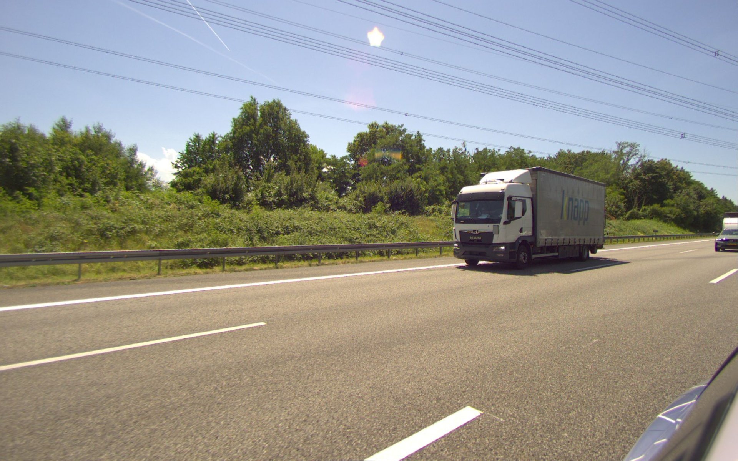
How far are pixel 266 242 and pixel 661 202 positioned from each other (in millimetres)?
91138

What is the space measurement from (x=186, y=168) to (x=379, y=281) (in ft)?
122

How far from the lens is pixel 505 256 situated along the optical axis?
13327 millimetres

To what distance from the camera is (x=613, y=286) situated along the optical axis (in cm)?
963

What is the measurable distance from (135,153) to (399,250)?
3343 centimetres

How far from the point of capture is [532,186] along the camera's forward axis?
47.2ft

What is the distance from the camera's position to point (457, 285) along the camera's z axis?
31.5 ft

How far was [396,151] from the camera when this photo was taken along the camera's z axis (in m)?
56.5

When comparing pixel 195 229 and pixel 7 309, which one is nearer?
pixel 7 309

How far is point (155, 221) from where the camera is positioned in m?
15.9

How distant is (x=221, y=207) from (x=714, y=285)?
20664 mm

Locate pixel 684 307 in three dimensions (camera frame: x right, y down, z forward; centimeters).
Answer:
(593, 145, 706)

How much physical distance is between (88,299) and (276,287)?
3.68 meters

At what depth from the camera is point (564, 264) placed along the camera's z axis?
15.1 metres

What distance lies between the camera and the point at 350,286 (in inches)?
366

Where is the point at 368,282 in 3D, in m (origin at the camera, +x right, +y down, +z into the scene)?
(0.11, 1.40, 9.86)

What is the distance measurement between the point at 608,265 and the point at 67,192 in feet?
82.3

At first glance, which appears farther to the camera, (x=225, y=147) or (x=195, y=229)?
(x=225, y=147)

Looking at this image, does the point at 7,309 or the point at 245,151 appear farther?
the point at 245,151

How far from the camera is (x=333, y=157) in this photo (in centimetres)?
5580

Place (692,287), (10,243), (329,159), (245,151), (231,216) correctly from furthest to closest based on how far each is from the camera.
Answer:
(329,159) → (245,151) → (231,216) → (10,243) → (692,287)

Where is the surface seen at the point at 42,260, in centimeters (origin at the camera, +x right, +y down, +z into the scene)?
(-827, 84, 982)

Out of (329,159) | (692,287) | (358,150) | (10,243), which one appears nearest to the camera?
(692,287)
